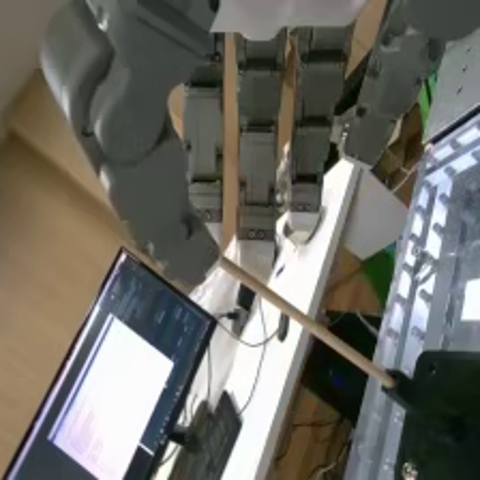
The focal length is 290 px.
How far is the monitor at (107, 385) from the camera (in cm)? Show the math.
Real size ≈ 32.4 cm
Edge pixels: (65, 363), (177, 421)
Size in the image = √((177 − 65)² + (421 − 363)²) = 126 px
Depth = focal length × real size ÷ size in the image = 290 × 32.4 ÷ 126 = 74.6 cm
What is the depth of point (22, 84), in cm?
221.3
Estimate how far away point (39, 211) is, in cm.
232.0
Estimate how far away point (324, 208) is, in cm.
69.8
